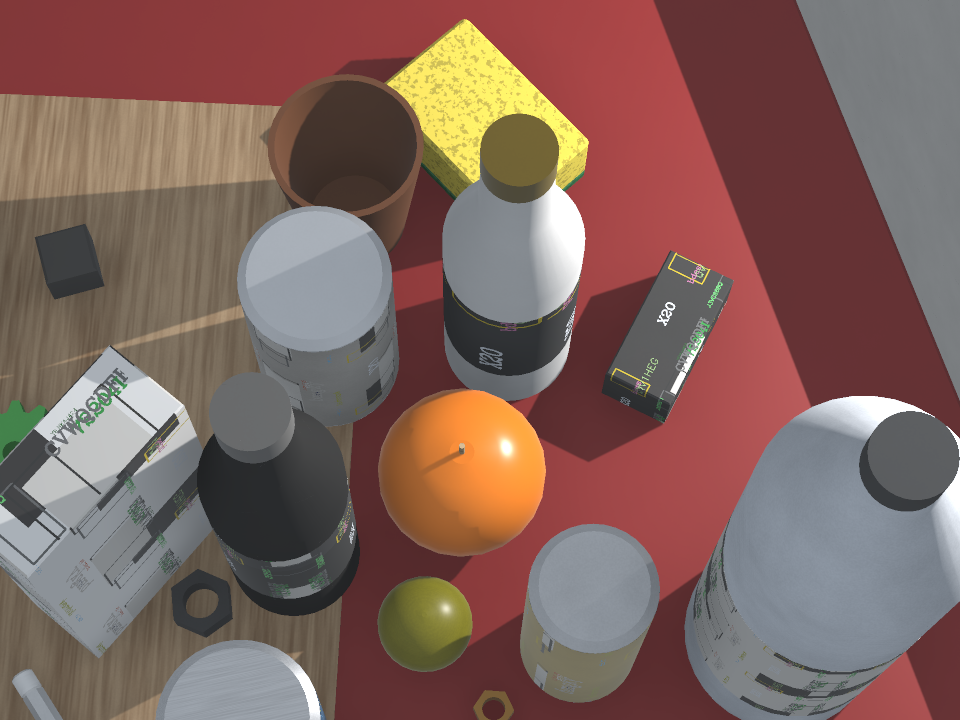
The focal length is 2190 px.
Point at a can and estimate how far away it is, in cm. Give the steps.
Pixel: (322, 311)
Opposite edges: (250, 333), (393, 298)
Apparent size = sqrt((393 - 250)**2 + (333 - 298)**2) = 147 px
Real size ~ 6.3 cm
Depth = focal length * real size / apparent size = 2190 * 6.3 / 147 = 93.9 cm
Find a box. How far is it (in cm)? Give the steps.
Pixel: (667, 336)
Opposite edges: (631, 406), (702, 265)
Apparent size = sqrt((702 - 631)**2 + (406 - 265)**2) = 158 px
Real size ~ 7.4 cm
Depth = focal length * real size / apparent size = 2190 * 7.4 / 158 = 102.6 cm
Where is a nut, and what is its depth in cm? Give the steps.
Pixel: (188, 589)
Opposite edges: (175, 622), (228, 584)
Apparent size = sqrt((228 - 175)**2 + (622 - 584)**2) = 65 px
Real size ~ 2.9 cm
Depth = focal length * real size / apparent size = 2190 * 2.9 / 65 = 97.7 cm
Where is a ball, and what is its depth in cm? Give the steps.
Pixel: (425, 624)
Opposite edges: (425, 576), (425, 671)
Apparent size = 671 - 576 = 95 px
Real size ~ 4.2 cm
Depth = focal length * real size / apparent size = 2190 * 4.2 / 95 = 96.8 cm
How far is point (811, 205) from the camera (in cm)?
107.2
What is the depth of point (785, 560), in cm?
77.0
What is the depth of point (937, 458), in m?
0.71
